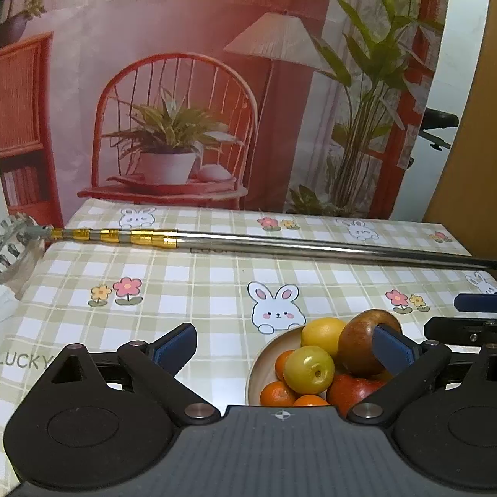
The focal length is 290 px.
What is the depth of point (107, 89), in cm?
47.8
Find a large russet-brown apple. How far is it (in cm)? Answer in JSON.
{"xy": [356, 344], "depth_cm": 23.8}
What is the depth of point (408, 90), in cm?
67.8
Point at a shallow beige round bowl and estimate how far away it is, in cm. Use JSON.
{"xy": [278, 344], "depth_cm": 30.6}
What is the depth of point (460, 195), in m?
0.688
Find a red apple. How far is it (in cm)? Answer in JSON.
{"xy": [351, 390], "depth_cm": 23.0}
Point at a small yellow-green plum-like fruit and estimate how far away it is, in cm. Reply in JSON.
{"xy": [308, 371], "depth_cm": 23.7}
